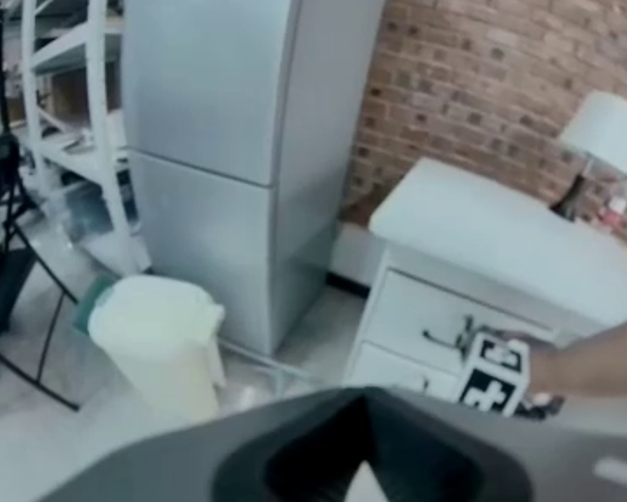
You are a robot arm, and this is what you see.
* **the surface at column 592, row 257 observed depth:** 36.9 cm
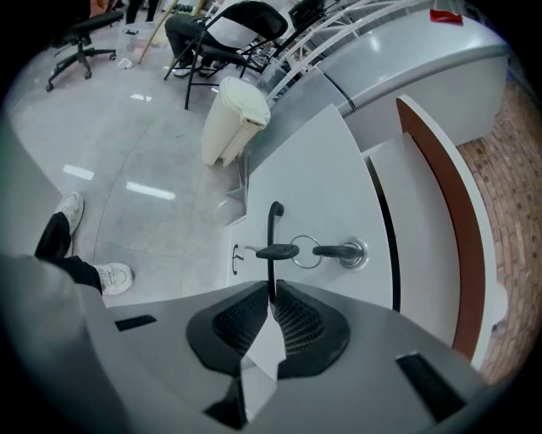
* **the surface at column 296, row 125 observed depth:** 45.8 cm
